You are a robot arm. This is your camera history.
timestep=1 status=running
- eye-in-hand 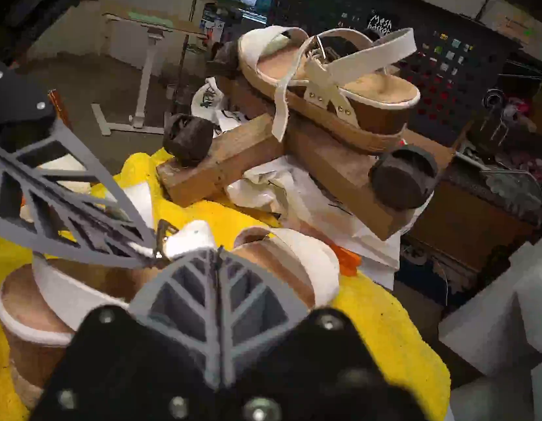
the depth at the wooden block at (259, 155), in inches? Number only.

13.7

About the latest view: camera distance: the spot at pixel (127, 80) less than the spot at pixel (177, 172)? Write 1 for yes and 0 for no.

0

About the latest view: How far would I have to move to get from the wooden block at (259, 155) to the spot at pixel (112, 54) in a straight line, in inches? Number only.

131.2

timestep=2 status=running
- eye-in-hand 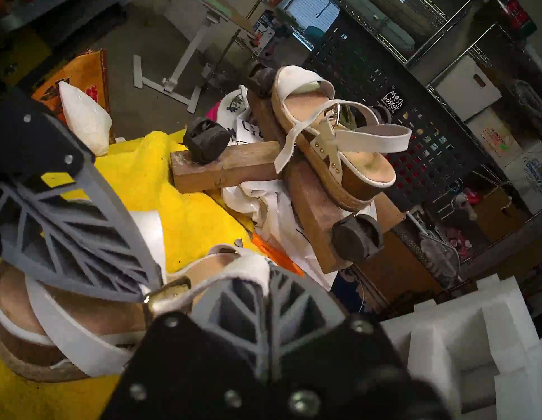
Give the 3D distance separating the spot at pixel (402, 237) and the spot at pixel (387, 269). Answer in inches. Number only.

9.1

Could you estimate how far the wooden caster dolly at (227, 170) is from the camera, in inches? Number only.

13.0

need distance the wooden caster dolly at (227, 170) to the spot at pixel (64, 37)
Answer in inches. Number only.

10.0

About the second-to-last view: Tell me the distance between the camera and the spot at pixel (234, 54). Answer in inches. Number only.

15.1

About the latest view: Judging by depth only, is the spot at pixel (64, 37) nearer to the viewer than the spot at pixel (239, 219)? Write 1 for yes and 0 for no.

1

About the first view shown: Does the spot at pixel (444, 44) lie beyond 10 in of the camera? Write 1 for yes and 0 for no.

1

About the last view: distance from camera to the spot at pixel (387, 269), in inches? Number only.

66.8

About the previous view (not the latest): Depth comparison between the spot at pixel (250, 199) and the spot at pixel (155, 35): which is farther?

spot at pixel (155, 35)

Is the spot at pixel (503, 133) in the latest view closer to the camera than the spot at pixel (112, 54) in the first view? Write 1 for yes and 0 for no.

1

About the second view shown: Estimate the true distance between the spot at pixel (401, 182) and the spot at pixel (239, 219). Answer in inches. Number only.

18.0

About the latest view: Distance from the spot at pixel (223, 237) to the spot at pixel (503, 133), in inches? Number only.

80.0

